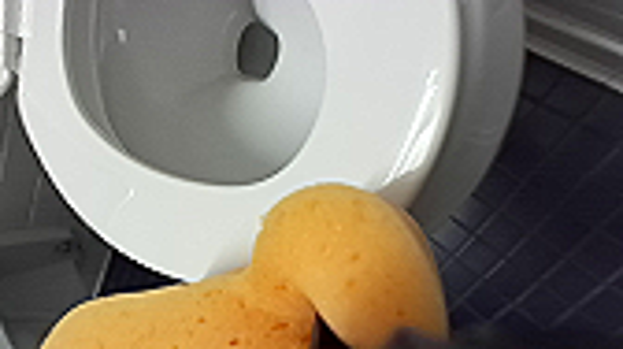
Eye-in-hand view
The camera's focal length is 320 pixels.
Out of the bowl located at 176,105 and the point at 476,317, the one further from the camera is the point at 476,317.
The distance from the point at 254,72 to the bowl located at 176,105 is 14.1 cm.
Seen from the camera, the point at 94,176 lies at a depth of 29.6 cm.
